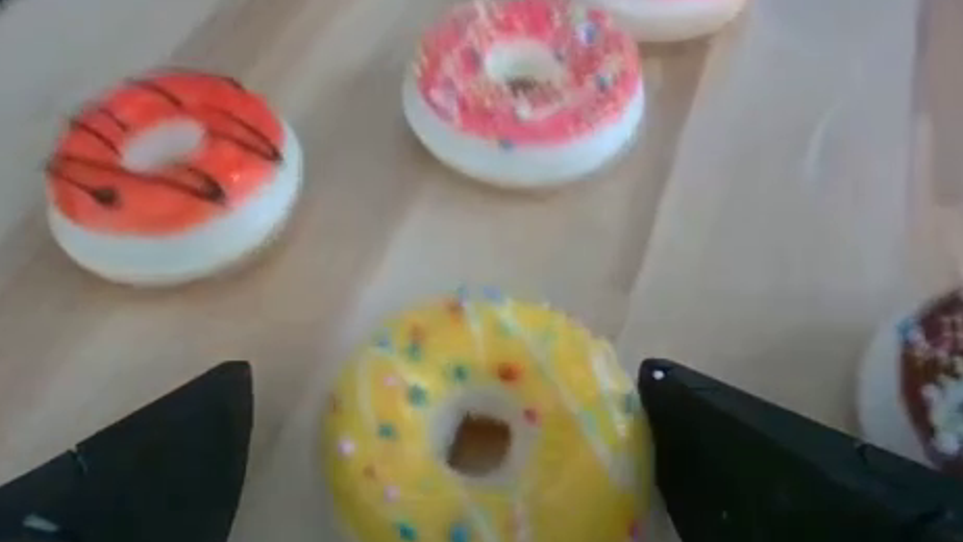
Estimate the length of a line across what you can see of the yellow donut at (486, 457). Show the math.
True span ≈ 4.4 cm
Edges: (334, 514), (641, 412)
Span in the image = √((641 - 334)² + (514 - 412)²) = 324 px
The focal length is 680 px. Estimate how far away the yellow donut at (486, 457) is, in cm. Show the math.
Depth = focal length · true span / span in the image = 680 · 4.4 / 324 = 9.2 cm
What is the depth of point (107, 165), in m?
0.124
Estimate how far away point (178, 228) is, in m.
0.118
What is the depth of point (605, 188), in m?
0.140
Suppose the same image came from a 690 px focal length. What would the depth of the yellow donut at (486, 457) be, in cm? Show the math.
Depth = focal length · true span / span in the image = 690 · 4.4 / 324 = 9.4 cm
